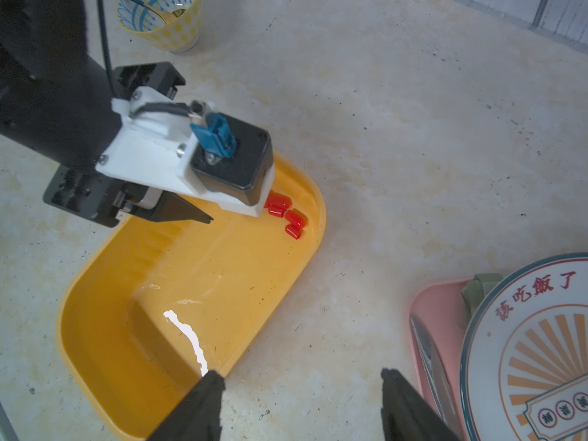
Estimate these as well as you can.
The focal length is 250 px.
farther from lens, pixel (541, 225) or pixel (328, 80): pixel (328, 80)
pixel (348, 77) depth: 32.5 centimetres
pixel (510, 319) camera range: 19.3 centimetres
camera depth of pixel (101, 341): 23.7 centimetres
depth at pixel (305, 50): 35.0 centimetres
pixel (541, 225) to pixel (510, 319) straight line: 10.5 centimetres
